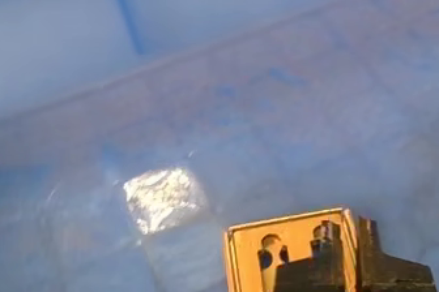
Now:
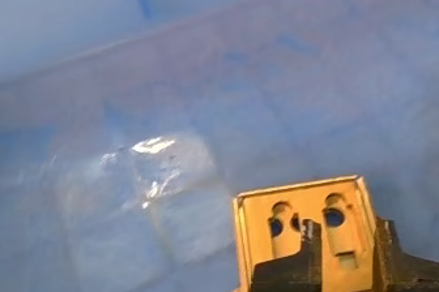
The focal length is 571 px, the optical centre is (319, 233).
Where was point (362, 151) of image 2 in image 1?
[350, 185]
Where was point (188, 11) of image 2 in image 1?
[180, 46]
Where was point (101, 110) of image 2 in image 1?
[95, 147]
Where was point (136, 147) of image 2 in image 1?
[130, 183]
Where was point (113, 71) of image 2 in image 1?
[106, 107]
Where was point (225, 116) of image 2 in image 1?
[216, 151]
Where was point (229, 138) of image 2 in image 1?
[220, 174]
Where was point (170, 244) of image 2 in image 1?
[164, 280]
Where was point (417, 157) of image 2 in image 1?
[403, 189]
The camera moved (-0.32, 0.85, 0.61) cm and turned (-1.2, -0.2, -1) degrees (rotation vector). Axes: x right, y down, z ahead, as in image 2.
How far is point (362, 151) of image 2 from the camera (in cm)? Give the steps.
Match in image 1: (350, 185)
Lens distortion: small
Corrected for the turn = (350, 185) rotated by (1.2, 0.2, 1) degrees = (353, 173)
Shift in y = 173 - 151 = 22 px
Pixels from centre = 173 - 233 = -60 px
Depth = (focal length × move down - pixels from centre × move ahead) / shift = (571 × 0.85 - (-60) × 0.61) / 22 = (485.35 - (-36.6)) / 22 = 521.95 / 22 = 23.7 cm
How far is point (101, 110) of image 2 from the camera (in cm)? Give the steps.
Match in image 1: (95, 147)
Lens distortion: small
Corrected for the turn = (95, 147) rotated by (1.2, 0.2, 1) degrees = (98, 131)
Shift in y = 131 - 110 = 21 px
Pixels from centre = 131 - 233 = -102 px
Depth = (focal length × move down - pixels from centre × move ahead) / shift = (571 × 0.85 - (-102) × 0.61) / 21 = (485.35 - (-62.22)) / 21 = 547.57 / 21 = 26.1 cm
